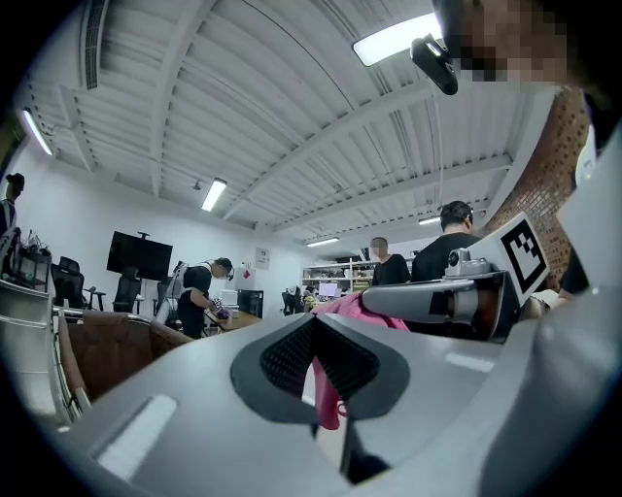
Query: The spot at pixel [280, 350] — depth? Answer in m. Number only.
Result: 0.07
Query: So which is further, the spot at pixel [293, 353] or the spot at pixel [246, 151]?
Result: spot at pixel [246, 151]
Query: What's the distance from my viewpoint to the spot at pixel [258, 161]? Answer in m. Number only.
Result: 2.03
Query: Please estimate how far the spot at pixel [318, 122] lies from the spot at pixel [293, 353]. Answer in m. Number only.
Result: 2.02
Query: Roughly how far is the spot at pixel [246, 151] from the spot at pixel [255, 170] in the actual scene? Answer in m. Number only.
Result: 0.37
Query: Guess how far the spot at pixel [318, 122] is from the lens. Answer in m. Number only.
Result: 1.51
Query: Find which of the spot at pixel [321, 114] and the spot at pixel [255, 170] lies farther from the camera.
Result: spot at pixel [255, 170]
